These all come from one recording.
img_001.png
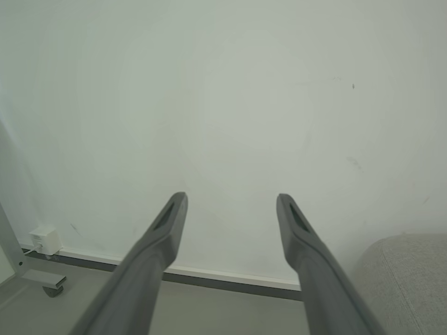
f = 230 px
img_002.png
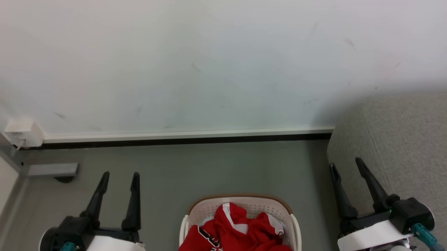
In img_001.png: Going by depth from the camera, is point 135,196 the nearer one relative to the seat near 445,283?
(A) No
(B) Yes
(A) No
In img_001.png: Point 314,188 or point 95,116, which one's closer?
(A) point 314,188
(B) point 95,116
(A) point 314,188
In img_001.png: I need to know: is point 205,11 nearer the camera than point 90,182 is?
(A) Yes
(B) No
(A) Yes
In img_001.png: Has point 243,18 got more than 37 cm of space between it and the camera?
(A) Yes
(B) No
(A) Yes
